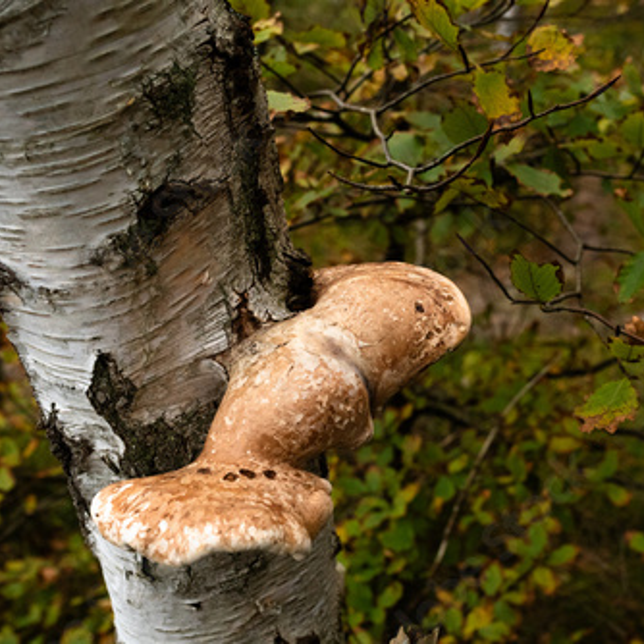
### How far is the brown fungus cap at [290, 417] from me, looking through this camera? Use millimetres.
405 mm

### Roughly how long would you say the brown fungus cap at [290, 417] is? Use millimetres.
212 mm

